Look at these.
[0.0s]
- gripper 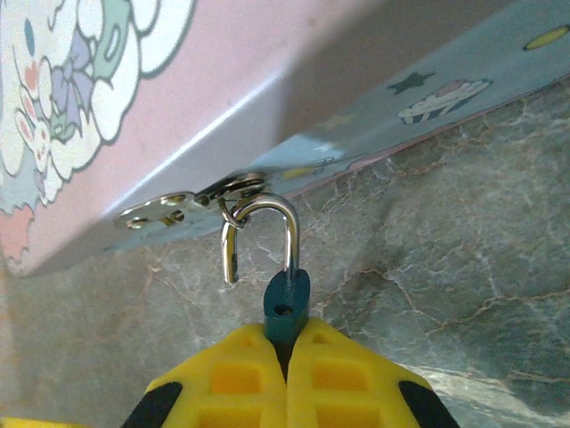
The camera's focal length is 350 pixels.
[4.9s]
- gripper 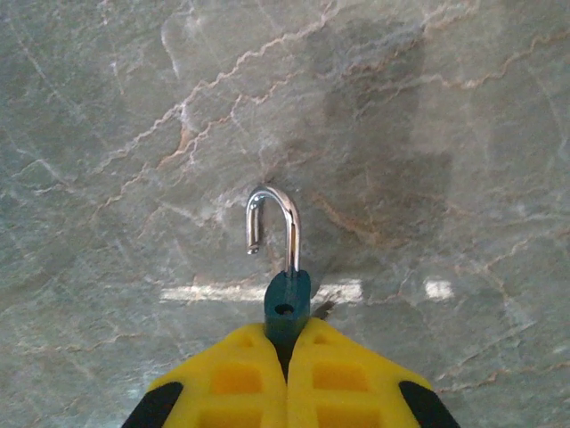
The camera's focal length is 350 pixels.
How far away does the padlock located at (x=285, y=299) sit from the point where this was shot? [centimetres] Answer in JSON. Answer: {"value_cm": 8.5}
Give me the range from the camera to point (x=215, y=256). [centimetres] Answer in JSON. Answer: {"value_cm": 11.5}
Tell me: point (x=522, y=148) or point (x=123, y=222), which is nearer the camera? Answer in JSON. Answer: {"value": "point (x=522, y=148)"}
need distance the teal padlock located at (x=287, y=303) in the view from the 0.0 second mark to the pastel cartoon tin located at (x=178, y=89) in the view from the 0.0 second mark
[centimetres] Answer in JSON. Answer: {"value_cm": 5.5}
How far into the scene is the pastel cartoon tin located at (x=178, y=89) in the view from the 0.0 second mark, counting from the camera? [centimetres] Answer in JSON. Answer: {"value_cm": 5.0}
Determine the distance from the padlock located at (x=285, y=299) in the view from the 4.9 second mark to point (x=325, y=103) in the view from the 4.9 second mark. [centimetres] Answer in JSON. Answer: {"value_cm": 5.1}
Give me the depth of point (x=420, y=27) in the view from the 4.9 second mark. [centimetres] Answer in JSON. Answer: {"value_cm": 8.2}
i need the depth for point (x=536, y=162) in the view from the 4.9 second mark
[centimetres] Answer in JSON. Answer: {"value_cm": 8.7}
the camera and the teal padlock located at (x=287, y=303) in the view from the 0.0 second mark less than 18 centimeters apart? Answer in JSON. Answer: {"value": true}
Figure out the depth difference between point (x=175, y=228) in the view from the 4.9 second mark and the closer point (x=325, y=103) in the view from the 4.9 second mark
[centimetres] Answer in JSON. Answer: {"value_cm": 2.3}
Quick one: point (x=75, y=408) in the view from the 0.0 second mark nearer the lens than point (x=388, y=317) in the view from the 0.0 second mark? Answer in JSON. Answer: {"value": false}
